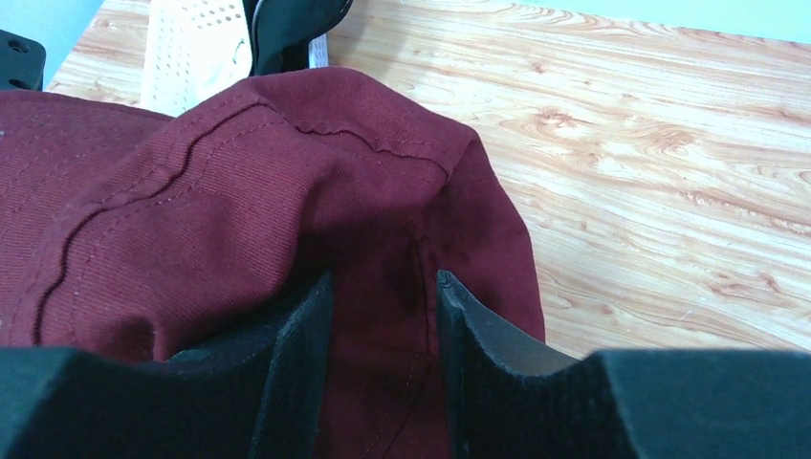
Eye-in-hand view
Input: What is the Euclidean distance from the gripper fingertips to the dark red hat at (239, 191), in millimeters? A rough figure will do. Just the number.
Output: 65
